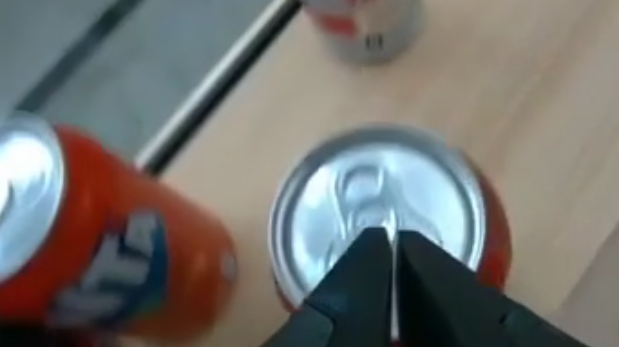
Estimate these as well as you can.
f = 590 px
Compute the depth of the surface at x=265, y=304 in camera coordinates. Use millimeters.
273mm
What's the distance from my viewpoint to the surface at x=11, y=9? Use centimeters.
175.2cm
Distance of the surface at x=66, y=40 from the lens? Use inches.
64.5in
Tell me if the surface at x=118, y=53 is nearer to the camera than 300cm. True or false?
true
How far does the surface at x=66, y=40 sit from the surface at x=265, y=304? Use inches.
61.9in
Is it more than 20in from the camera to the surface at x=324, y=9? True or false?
false
